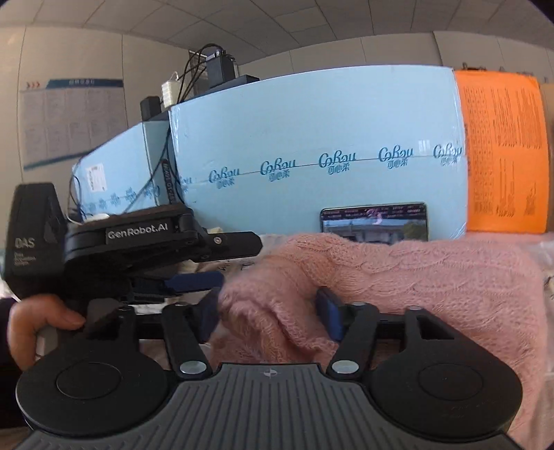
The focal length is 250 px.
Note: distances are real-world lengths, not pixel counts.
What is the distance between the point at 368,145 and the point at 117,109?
2.692 metres

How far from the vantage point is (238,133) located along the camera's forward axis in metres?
0.372

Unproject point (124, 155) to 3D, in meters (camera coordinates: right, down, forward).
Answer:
(-0.310, -0.161, 0.480)

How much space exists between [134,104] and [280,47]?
8.292ft

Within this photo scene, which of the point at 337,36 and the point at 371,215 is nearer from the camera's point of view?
the point at 371,215

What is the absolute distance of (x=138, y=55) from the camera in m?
2.200

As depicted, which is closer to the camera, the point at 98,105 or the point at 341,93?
the point at 341,93

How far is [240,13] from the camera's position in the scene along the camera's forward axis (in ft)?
7.170

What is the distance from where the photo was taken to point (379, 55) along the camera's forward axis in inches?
117.40

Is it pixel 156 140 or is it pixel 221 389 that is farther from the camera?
pixel 156 140

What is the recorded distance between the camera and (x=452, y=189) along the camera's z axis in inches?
12.37

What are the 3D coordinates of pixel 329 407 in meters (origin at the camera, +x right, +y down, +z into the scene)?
(0.013, 0.037, 0.043)

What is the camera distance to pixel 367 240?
346 millimetres

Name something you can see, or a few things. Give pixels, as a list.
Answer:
- fuzzy pink knit sweater [416, 277]

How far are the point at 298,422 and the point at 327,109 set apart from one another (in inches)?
14.38

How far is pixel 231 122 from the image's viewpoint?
0.369m

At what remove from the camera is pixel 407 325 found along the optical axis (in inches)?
2.75

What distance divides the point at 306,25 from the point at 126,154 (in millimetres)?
3507
